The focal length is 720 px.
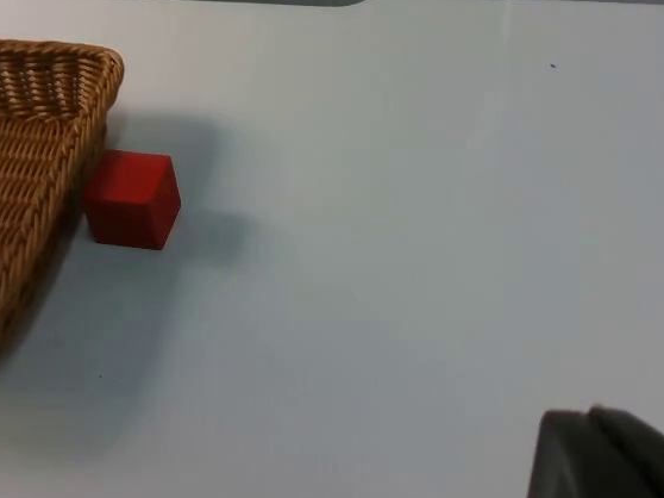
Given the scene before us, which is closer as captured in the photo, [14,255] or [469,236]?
[14,255]

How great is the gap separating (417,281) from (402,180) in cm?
10.3

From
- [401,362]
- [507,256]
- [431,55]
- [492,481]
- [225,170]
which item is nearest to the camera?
[492,481]

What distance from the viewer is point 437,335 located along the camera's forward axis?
467mm

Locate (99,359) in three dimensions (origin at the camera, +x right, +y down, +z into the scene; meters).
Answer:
(-0.148, 0.070, 0.458)

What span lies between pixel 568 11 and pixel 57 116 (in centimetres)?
49.3

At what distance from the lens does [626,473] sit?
0.097 m

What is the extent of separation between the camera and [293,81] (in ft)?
2.164

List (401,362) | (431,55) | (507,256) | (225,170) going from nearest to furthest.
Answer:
1. (401,362)
2. (507,256)
3. (225,170)
4. (431,55)

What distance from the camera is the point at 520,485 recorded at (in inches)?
15.70

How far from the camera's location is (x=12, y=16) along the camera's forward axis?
0.740 metres

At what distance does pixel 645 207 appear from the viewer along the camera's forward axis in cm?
54.3

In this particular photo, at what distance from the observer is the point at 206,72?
671mm

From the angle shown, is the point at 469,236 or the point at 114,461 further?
the point at 469,236

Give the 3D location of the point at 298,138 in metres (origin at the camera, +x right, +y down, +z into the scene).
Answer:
(-0.028, -0.092, 0.605)

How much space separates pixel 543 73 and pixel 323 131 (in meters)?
0.211

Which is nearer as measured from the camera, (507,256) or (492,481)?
(492,481)

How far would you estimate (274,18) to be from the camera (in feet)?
2.404

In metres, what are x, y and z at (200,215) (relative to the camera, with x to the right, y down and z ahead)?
(-0.099, -0.026, 0.545)

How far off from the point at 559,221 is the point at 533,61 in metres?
0.205

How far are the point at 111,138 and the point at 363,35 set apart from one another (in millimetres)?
264

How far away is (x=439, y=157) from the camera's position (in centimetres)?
58.6

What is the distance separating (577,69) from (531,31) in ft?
0.233
